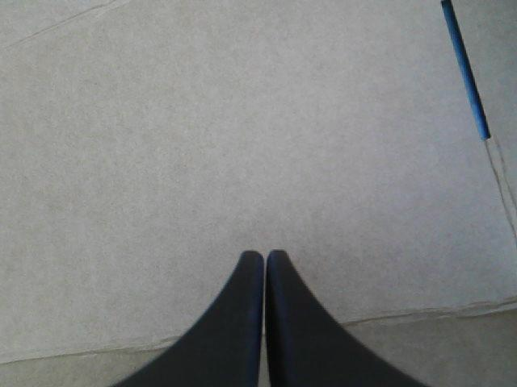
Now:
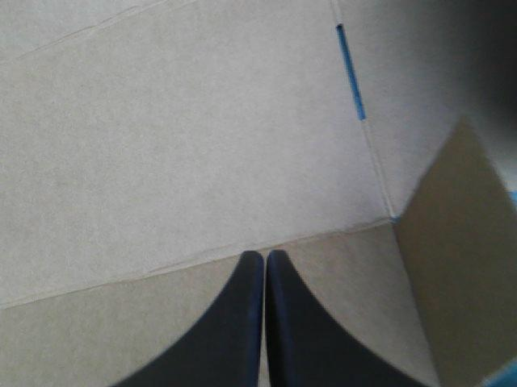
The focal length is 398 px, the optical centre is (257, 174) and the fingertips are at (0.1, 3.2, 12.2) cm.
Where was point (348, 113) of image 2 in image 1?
[462, 128]
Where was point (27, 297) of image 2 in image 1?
[5, 356]
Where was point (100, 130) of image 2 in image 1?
[106, 139]
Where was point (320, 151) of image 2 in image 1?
[416, 183]
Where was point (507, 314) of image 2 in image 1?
out of view
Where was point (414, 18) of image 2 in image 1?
out of view
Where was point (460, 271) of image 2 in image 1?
out of view
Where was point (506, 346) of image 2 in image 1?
out of view
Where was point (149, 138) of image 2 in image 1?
[168, 152]
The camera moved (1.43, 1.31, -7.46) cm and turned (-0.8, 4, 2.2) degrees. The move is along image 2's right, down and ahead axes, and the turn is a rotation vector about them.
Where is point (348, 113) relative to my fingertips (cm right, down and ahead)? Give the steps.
Same point in image 1: (462, 128)
Lens distortion: small
Corrected for the turn = (462, 128) rotated by (0.8, -4, -2.2) degrees = (426, 117)
Disparity in x = 426 − 348 = 78 px
Pixels from centre = 426 − 257 = 169 px
Depth = (focal length × move right − pixels from centre × move ahead) / disparity = (398 × 1.43 − 169 × (-7.46)) / 78 = (569.14 − (-1260.74)) / 78 = 1829.88 / 78 = 23.5 cm
Right of the camera = (x − centre x) × depth / focal length = (348 − 257) × 23.5 / 398 = 5.4 cm
Down from the camera = (y − centre y) × depth / focal length = (113 − 174) × 23.5 / 398 = -3.6 cm
From the fingertips = (right, down, depth) − fingertips = (5.4, -3.6, 23.5) − (0.1, 3.2, 12.2) = (5.3, -6.8, 11.3) cm
If I closed now, would that point be between the fingertips? no
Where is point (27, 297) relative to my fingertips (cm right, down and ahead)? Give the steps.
Same point in image 1: (5, 356)
Lens distortion: small
Corrected for the turn = (5, 356) rotated by (0.8, -4, -2.2) degrees = (-26, 368)
Disparity in y = 368 − 297 = 71 px
Pixels from centre = 368 − 174 = 194 px
Depth = (focal length × move down − pixels from centre × move ahead) / disparity = (398 × 1.31 − 194 × (-7.46)) / 71 = (521.38 − (-1447.24)) / 71 = 1968.62 / 71 = 27.7 cm
Right of the camera ≈ -15.8 cm
Down from the camera ≈ 8.5 cm
From the fingertips = (right, down, depth) − fingertips = (-15.8, 8.5, 27.7) − (0.1, 3.2, 12.2) = (-15.9, 5.3, 15.5) cm
If I closed now, would that point be between the fingertips? no
